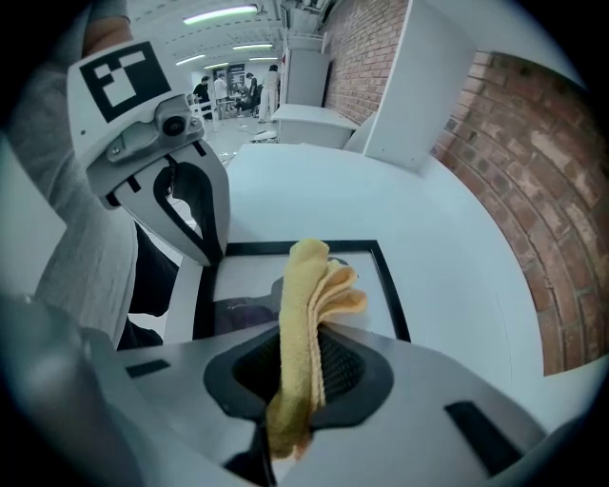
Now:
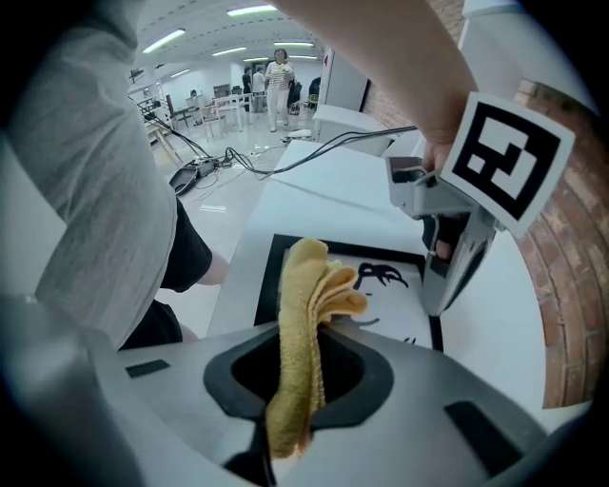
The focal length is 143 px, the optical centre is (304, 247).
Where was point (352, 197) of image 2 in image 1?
[301, 192]
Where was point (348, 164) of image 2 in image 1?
[301, 159]
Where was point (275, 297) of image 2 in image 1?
[217, 306]
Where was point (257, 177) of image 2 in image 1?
hidden
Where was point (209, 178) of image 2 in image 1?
hidden
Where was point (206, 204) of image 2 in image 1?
hidden
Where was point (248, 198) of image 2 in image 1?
hidden
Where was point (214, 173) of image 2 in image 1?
hidden
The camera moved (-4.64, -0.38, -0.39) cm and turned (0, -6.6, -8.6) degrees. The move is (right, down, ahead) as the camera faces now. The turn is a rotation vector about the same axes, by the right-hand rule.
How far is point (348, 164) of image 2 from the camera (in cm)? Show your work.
Same point in image 1: (301, 159)
Lens distortion: too large to triangulate
Depth by eye ≈ 29.7 cm
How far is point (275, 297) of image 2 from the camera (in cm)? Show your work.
Same point in image 1: (217, 306)
Lens distortion: too large to triangulate
Depth by eye ≈ 12.8 cm
